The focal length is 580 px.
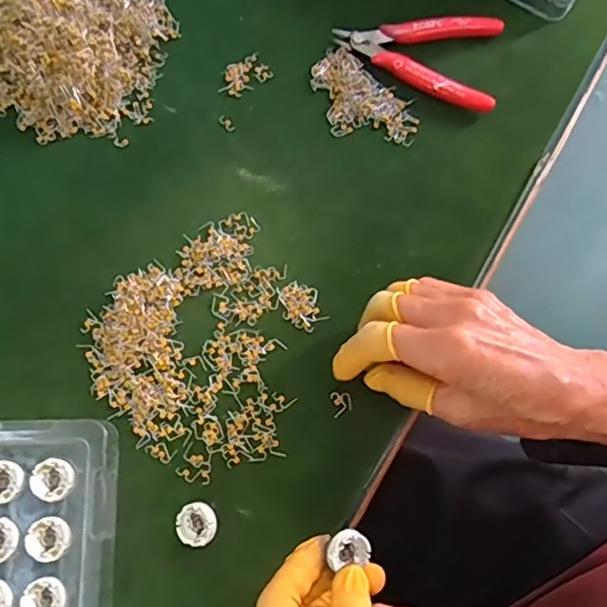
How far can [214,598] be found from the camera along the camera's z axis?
315 millimetres

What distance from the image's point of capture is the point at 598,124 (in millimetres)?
1326

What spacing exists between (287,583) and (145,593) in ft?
0.292

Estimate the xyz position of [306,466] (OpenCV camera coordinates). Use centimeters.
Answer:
(0.1, 9.7, 34.2)

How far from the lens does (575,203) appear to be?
131.9cm

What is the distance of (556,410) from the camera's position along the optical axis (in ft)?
0.973

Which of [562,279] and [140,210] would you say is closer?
[140,210]

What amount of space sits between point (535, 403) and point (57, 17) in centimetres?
37.4

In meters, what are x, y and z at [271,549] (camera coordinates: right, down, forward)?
(-0.018, 0.141, 0.325)

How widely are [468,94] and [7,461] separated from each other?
0.381 m

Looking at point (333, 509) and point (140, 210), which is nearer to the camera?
point (333, 509)

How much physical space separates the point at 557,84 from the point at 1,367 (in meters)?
0.436

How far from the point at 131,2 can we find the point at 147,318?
235mm

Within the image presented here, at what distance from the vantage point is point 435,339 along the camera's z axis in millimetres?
292

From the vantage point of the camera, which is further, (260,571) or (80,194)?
(80,194)

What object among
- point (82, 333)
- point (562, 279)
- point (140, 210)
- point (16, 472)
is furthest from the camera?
point (562, 279)

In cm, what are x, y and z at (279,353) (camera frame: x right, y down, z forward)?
(-1.5, 3.1, 36.1)

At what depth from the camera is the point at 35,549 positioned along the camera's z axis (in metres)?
0.303

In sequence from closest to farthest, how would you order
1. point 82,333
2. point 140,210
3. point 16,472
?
point 16,472
point 82,333
point 140,210

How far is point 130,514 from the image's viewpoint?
1.062ft

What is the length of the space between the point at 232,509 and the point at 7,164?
27.2cm

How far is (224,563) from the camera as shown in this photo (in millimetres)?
321

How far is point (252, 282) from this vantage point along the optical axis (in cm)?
37.7
